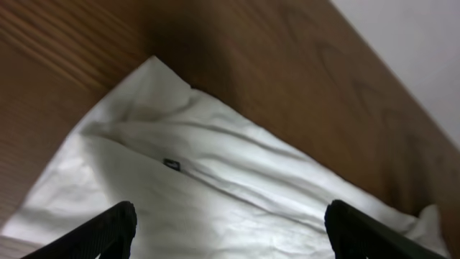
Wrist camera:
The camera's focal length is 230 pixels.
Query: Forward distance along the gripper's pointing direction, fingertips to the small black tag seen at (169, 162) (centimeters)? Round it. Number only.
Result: 13
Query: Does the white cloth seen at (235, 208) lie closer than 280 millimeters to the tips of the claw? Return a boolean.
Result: true
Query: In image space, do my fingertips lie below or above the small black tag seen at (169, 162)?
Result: below
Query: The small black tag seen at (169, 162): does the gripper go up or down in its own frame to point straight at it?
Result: down
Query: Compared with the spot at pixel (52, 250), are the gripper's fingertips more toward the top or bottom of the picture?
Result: top
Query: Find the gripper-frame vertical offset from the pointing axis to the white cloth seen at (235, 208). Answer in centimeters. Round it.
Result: down 13
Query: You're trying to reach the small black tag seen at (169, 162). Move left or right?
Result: left
